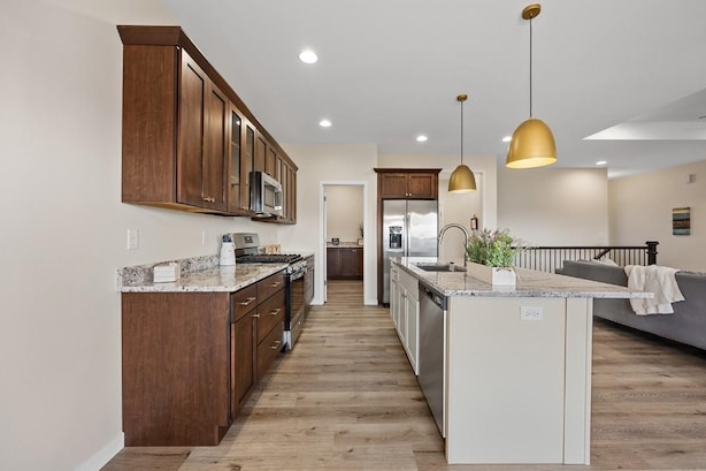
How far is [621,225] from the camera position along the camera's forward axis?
8620 millimetres

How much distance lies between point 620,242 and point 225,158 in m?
10.5

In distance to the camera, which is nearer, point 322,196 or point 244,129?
point 244,129

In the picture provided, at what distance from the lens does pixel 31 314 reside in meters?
1.30

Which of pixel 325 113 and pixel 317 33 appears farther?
pixel 325 113

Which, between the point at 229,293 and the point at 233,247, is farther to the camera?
the point at 233,247

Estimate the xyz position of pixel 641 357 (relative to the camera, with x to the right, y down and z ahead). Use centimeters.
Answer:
(284, 120, 303)

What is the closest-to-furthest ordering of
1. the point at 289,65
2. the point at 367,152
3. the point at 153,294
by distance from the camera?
the point at 153,294 < the point at 289,65 < the point at 367,152

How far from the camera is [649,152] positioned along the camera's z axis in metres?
5.89

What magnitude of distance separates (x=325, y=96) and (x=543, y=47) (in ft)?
6.62

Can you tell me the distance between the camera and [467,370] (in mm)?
1647

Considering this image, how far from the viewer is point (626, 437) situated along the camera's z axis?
1874 mm

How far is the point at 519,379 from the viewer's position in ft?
5.40

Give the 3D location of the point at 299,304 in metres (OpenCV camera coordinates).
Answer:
(-0.61, 0.79, 3.58)

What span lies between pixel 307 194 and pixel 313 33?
316 cm

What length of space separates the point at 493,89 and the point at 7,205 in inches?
145

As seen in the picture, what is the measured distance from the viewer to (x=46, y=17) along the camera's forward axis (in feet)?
4.47

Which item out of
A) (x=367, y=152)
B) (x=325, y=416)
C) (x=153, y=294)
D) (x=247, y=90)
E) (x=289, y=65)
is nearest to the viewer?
(x=153, y=294)

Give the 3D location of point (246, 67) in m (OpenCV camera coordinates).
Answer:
(-0.95, -1.51, 2.78)

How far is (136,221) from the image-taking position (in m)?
1.89

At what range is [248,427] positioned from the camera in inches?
77.6

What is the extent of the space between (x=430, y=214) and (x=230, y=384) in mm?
4102

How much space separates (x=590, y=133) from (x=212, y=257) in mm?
5442
